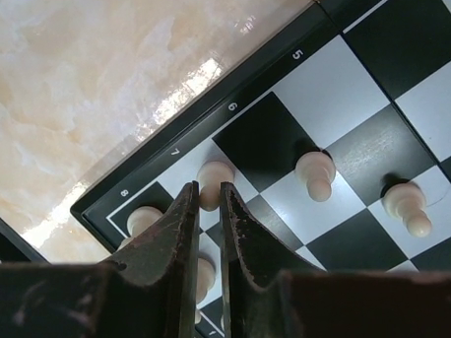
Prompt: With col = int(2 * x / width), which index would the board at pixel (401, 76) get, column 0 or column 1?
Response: column 1

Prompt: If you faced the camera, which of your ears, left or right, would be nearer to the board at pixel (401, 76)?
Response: left

